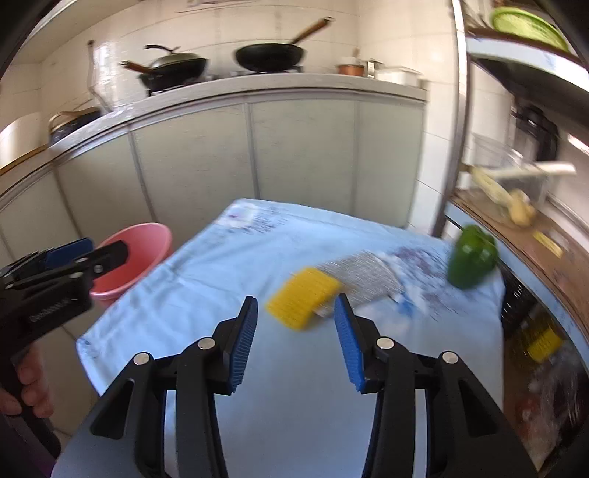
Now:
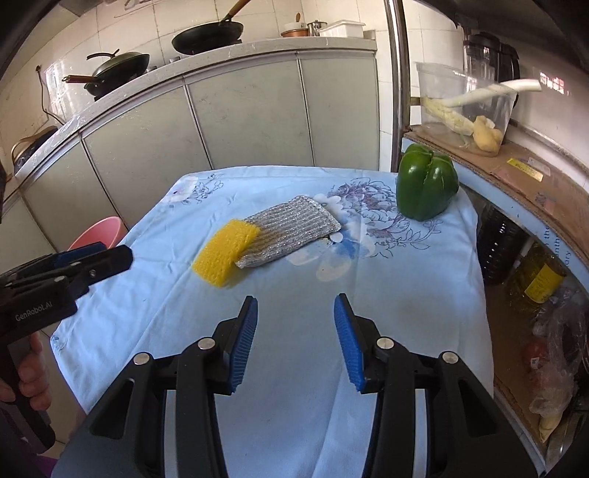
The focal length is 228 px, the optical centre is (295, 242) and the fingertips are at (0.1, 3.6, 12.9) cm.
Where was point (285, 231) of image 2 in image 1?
[356, 286]
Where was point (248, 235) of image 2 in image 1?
[327, 286]
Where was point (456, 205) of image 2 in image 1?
[490, 278]
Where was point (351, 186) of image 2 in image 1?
[408, 249]
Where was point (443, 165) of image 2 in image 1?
[491, 248]
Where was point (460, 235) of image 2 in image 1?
[491, 306]
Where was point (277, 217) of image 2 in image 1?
[348, 271]
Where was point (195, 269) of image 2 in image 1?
[271, 310]
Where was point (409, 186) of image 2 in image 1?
[460, 262]
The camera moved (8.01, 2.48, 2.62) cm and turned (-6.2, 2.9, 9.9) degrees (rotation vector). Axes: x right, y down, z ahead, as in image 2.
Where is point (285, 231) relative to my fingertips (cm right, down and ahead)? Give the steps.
Match in image 1: (356, 286)
Lens distortion: small
Without the rotation = (356, 286) rotated by (6.2, -2.9, -9.9) degrees = (348, 251)
Shift in x = 348 - 285 = 63 px
Pixels from centre = 348 - 295 = 53 px
Depth = (focal length * move right - pixels from centre * move ahead) / shift = (228 * 8.01 - 53 * 2.62) / 63 = (1826.28 - 138.86) / 63 = 1687.42 / 63 = 26.8 cm
Right of the camera = (x - centre x) * depth / focal length = (285 - 295) * 26.8 / 228 = -1.2 cm
Down from the camera = (y - centre y) * depth / focal length = (231 - 242) * 26.8 / 228 = -1.3 cm
From the fingertips = (right, down, depth) - fingertips = (-1.2, -1.3, 26.8) - (0.1, 3.6, 12.9) = (-1.3, -4.9, 13.9) cm
Is that point where the fingertips would close? no
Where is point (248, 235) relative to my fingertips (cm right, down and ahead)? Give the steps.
Match in image 1: (327, 286)
Lens distortion: small
Without the rotation = (327, 286) rotated by (6.2, -2.9, -9.9) degrees = (320, 256)
Shift in x = 320 - 248 = 72 px
Pixels from centre = 320 - 295 = 25 px
Depth = (focal length * move right - pixels from centre * move ahead) / shift = (228 * 8.01 - 25 * 2.62) / 72 = (1826.28 - 65.5) / 72 = 1760.78 / 72 = 24.5 cm
Right of the camera = (x - centre x) * depth / focal length = (248 - 295) * 24.5 / 228 = -5.1 cm
Down from the camera = (y - centre y) * depth / focal length = (235 - 242) * 24.5 / 228 = -0.8 cm
From the fingertips = (right, down, depth) - fingertips = (-5.1, -0.8, 24.5) - (0.1, 3.6, 12.9) = (-5.2, -4.4, 11.6) cm
Is that point where the fingertips would close? no
